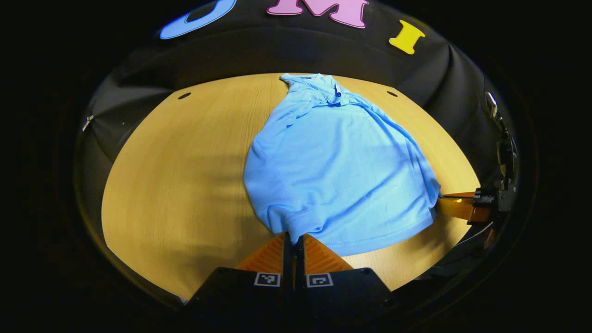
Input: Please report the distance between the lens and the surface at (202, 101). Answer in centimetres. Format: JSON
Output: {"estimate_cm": 29.5}
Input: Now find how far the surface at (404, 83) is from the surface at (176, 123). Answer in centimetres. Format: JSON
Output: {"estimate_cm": 96.0}
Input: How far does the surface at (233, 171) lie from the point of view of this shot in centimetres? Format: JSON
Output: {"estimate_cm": 17.7}
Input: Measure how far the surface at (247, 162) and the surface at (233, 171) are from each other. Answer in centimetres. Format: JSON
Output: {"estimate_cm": 2.2}
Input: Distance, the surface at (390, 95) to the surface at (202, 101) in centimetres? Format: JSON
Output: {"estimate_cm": 65.6}
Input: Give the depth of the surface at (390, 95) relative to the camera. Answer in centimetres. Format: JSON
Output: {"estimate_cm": 43.3}
